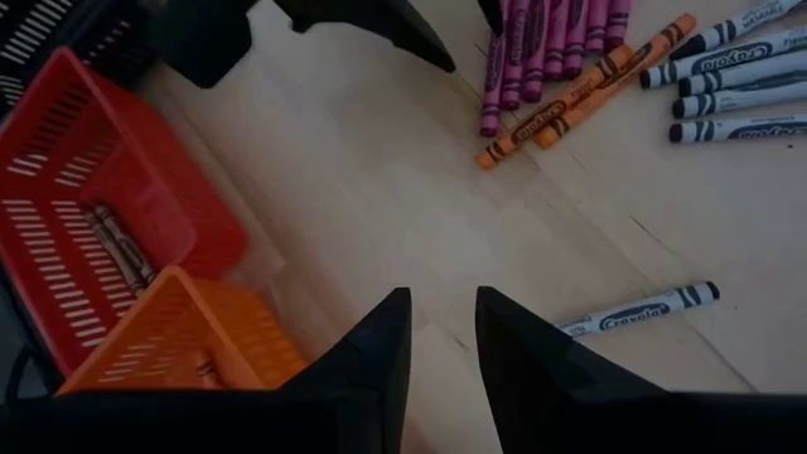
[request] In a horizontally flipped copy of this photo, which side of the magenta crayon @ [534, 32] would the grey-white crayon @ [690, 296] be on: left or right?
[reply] left
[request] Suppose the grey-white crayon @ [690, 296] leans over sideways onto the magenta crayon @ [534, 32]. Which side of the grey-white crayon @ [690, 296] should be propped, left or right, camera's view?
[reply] left
